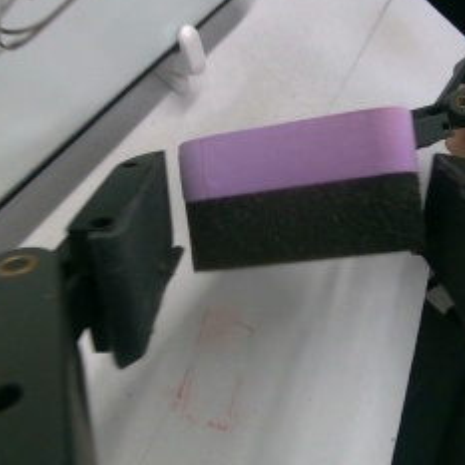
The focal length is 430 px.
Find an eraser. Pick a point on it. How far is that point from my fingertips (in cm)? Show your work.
Where the fingertips would meet: pixel (290, 206), depth ≈ 10.8 cm
Eraser: pixel (298, 198), depth ≈ 10.0 cm
Ahead = object depth - fingertip depth = 10.0 - 10.8 = -0.8 cm
Right of the fingertips ≈ 0.1 cm
Down from the fingertips ≈ -0.2 cm
Straight-line distance = √(ahead² + right² + down²) = √((-0.8)² + 0.1² + (-0.2)²) = 0.8 cm
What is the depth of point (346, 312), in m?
0.23
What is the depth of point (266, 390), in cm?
18.9
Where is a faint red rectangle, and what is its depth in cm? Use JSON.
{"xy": [210, 378], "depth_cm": 17.8}
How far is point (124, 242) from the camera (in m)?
0.08
